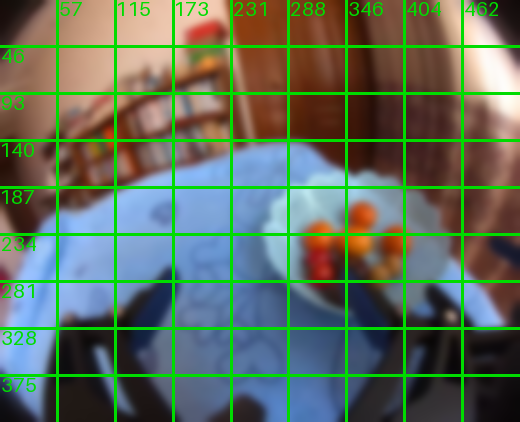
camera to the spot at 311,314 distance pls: Approx. 173 millimetres
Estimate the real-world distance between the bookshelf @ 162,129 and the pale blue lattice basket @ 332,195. Approx. 1168 millimetres
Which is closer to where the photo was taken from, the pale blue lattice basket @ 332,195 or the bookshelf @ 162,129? The pale blue lattice basket
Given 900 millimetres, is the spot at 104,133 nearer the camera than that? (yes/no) No
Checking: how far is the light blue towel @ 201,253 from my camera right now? Approx. 260 millimetres
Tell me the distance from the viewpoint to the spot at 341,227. Approx. 258 millimetres
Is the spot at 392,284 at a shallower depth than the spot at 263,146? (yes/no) Yes
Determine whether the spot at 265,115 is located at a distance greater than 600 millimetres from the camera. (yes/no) Yes
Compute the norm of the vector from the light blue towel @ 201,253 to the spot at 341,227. Approx. 194 millimetres
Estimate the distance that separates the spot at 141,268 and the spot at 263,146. Approx. 398 millimetres
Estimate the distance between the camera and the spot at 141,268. Approx. 251 millimetres
